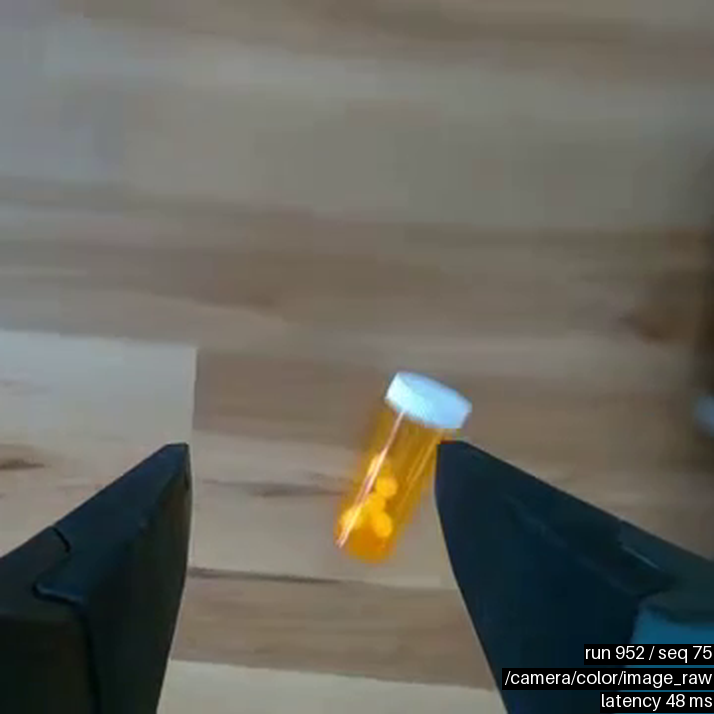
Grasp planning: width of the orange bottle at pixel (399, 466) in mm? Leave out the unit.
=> 25
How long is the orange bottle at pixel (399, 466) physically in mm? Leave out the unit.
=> 73
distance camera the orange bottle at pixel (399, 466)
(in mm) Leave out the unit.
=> 236
